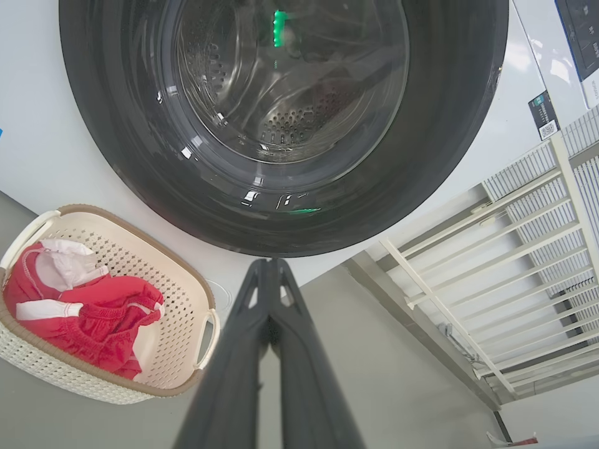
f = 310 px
<question>What's the camera depth reading for the door seen at (118,149)? Give it in inches. No need to be exact. Use a full sentence.</question>
<answer>Seen from the camera, the door seen at (118,149) lies at a depth of 15 inches.</answer>
<question>The basket seen at (55,371) is how far from the camera? Give it in inches. No need to be exact. Use a full sentence.</question>
<answer>Measured from the camera, the basket seen at (55,371) is 13 inches away.</answer>
<question>How far does the camera sit from the white slatted rack seen at (524,250)? Give it in inches. No need to be exact. Use a full sentence.</question>
<answer>Looking through the camera, the white slatted rack seen at (524,250) is about 58 inches away.</answer>
